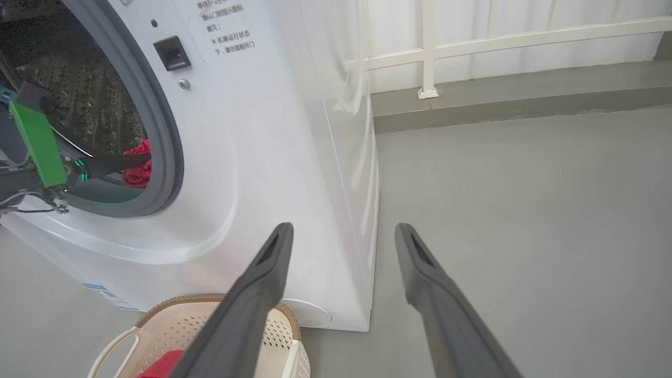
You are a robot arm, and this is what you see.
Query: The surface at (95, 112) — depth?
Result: approx. 56.0 centimeters
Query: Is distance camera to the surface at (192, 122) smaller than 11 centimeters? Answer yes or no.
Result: no
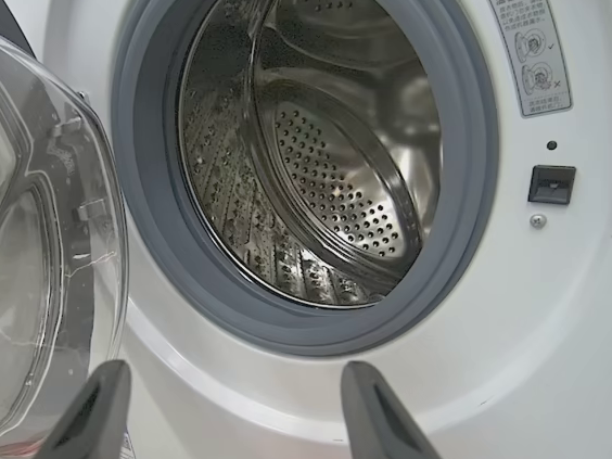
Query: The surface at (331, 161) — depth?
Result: approx. 86.4 centimeters
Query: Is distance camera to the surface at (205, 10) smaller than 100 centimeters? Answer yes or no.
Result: yes
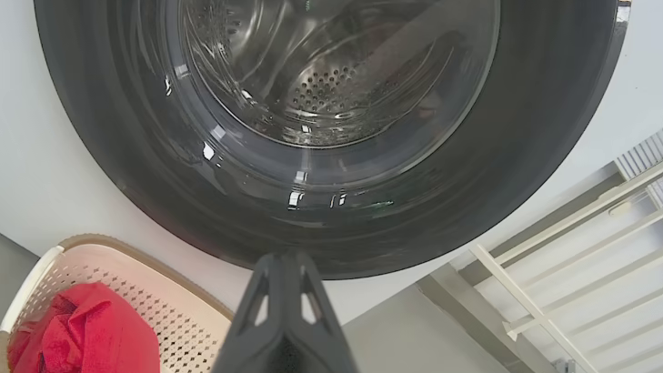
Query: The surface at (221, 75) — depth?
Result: approx. 49.0 centimeters
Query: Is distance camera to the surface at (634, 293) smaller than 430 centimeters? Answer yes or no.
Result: yes
